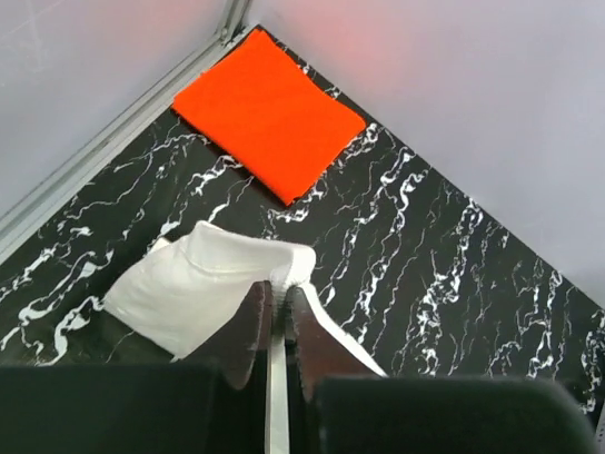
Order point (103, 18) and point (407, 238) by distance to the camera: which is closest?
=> point (103, 18)
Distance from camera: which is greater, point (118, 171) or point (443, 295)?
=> point (443, 295)
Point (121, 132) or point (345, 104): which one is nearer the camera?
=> point (121, 132)
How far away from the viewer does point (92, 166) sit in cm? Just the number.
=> 54.3
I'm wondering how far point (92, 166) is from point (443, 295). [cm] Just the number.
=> 55.1
